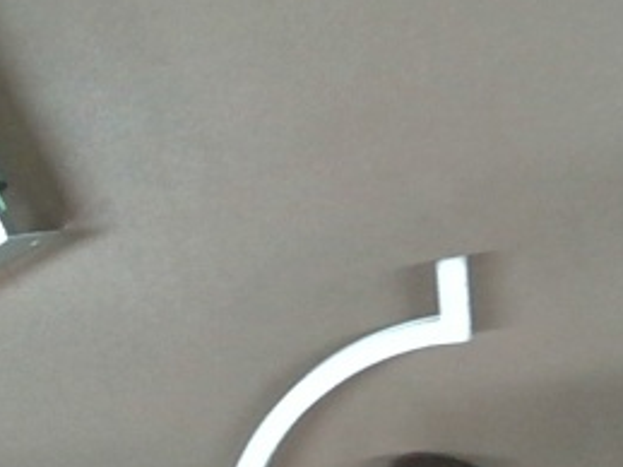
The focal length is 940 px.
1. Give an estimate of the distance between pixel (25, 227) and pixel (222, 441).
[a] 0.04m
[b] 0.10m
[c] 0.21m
b
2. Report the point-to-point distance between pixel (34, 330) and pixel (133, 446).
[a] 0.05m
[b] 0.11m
a
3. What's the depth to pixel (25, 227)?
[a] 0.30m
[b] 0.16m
a
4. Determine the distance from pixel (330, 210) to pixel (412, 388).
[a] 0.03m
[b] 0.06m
b
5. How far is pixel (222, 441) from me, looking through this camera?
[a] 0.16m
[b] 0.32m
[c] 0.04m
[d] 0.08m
b
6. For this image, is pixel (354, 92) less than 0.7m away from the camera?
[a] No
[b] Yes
b
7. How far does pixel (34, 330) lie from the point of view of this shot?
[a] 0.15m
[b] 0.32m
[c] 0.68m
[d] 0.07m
b
